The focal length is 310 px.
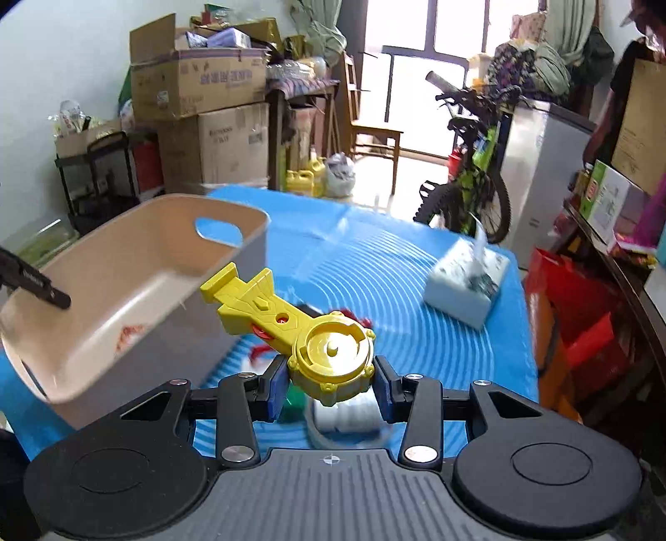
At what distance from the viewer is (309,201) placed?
2.119 feet

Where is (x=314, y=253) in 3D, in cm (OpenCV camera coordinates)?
(-2.7, -6.3, 48.7)

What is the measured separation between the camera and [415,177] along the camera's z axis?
2322 millimetres

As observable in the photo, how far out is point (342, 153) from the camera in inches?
71.95

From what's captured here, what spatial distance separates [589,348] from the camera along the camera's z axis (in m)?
0.589

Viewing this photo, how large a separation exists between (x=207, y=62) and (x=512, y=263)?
40.21 inches

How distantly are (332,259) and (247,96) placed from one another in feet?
2.989

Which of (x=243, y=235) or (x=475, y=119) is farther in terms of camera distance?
(x=475, y=119)

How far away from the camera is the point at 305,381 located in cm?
11.9

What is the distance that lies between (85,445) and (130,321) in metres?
0.352

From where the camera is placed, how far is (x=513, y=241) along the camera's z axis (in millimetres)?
1296

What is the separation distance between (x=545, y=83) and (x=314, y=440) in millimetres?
1934

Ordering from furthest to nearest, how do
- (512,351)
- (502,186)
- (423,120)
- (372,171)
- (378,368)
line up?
(423,120) → (372,171) → (502,186) → (512,351) → (378,368)

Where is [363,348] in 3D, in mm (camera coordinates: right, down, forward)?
(13, 22, 122)

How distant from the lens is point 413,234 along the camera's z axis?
563mm

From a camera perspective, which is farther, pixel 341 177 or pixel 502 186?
pixel 341 177

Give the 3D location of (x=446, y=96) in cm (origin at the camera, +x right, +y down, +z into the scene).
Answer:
(46.4, -79.1, 100.6)

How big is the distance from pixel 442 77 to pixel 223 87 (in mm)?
894

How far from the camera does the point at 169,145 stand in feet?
3.028

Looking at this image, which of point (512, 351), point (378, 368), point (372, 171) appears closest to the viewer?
point (378, 368)

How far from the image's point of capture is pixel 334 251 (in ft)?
1.620

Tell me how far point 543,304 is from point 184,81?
3.737 ft

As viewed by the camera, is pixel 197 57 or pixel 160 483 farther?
pixel 197 57
